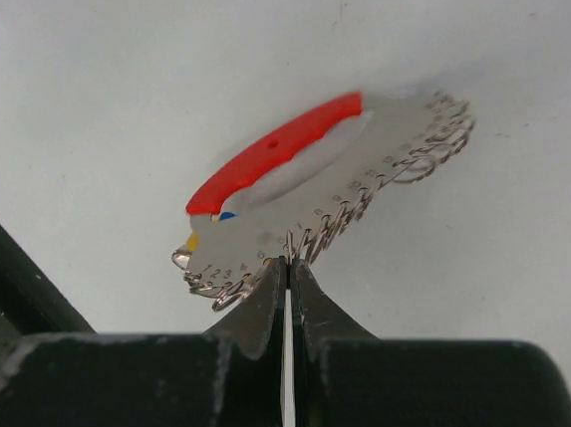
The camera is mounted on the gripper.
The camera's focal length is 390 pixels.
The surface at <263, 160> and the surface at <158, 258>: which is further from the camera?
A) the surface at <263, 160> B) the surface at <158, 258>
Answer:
B
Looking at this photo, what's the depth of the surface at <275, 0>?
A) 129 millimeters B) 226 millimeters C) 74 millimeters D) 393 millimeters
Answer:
B
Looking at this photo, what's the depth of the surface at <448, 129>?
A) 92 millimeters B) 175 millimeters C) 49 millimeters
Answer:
B
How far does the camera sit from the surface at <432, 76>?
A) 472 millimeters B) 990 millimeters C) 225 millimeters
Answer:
C
